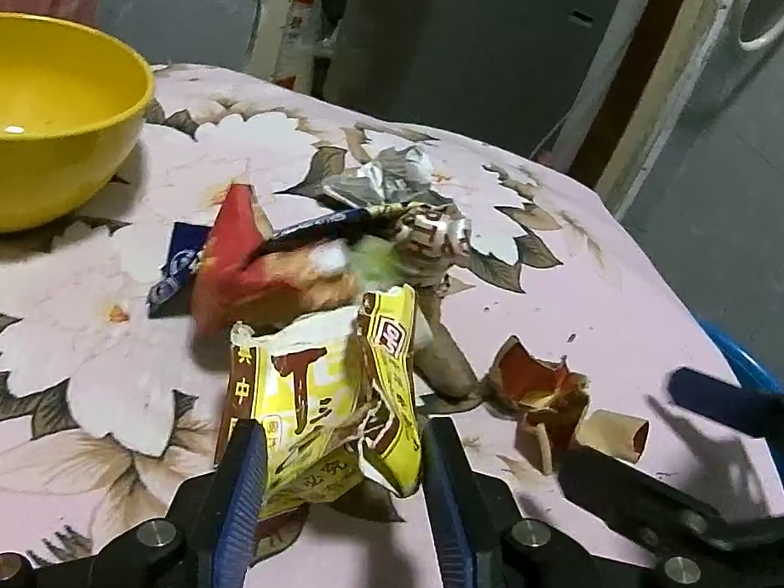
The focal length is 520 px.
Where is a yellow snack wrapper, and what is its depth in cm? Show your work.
Location: (385, 324)
Edges: (361, 392), (413, 390)
Apparent size = √((413 - 361)² + (392 - 390)²) = 52 px
Real size ≈ 1.3 cm
Distance from the camera = focal length × real size / apparent size = 520 × 1.3 / 52 = 13.0 cm
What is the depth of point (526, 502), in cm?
16.4
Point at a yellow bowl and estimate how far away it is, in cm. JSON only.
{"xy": [2, 121], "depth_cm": 22.8}
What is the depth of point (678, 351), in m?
0.246
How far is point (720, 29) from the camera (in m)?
0.662
